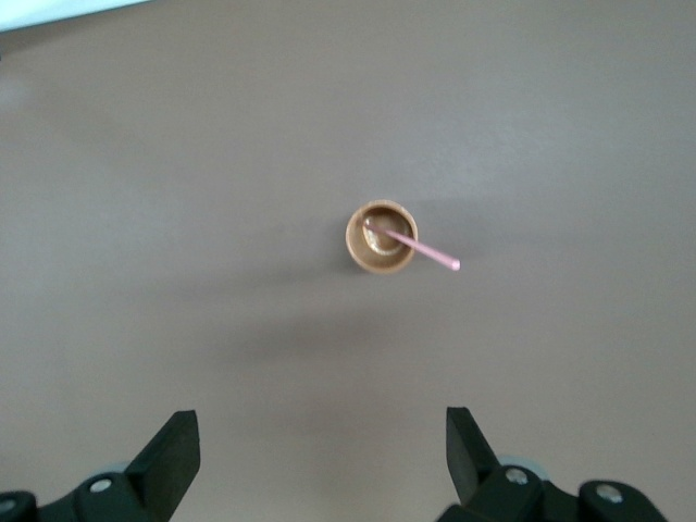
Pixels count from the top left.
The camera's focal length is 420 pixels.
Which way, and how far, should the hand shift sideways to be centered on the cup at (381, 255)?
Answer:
Approximately 5.6 centimetres right.
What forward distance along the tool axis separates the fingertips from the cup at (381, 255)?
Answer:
About 41.2 centimetres.
